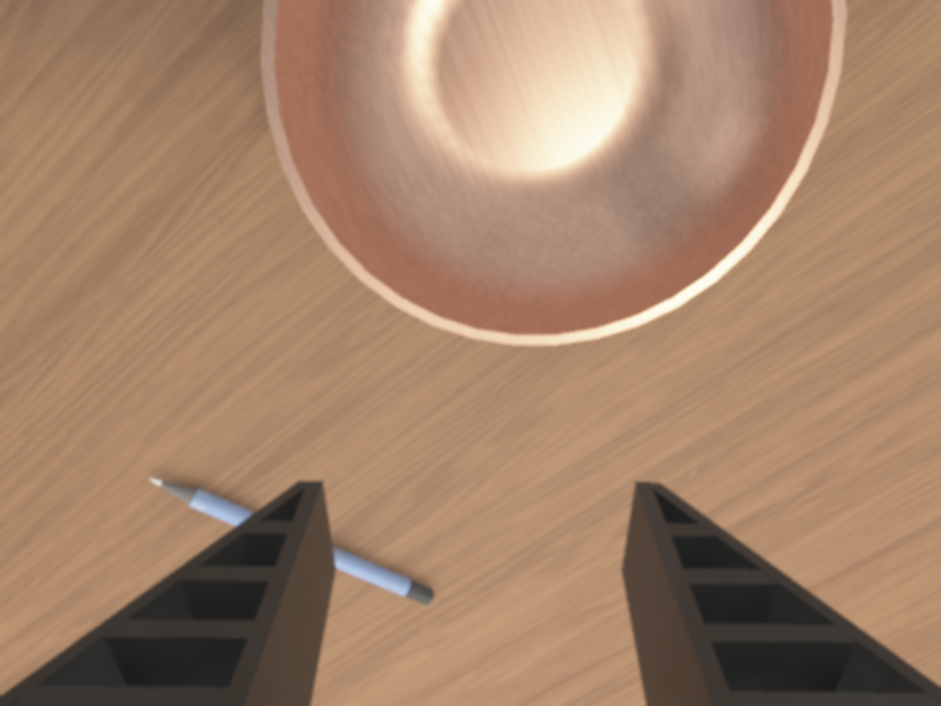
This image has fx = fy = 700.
The off-center distance of the point at column 15, row 517 from the gripper centerline is 18.0 centimeters left.
The up/down offset of the bowl seen at column 546, row 148 from the tool axis, in the gripper frame, is 1.6 centimeters up.
Lining up the fingers on the pen seen at column 342, row 557 means moving them 5.4 centimeters left and 14.7 centimeters down.
The lateral and vertical move bringing the gripper in line with the point at column 552, row 149 is 2.1 centimeters right and 1.5 centimeters up.
Aligning the claw with the point at column 81, row 92 in the tool frame takes 11.2 centimeters left and 3.2 centimeters up.
Only counting the approach direction, the pen seen at column 342, row 557 is forward of the fingertip plane by 12.6 centimeters.
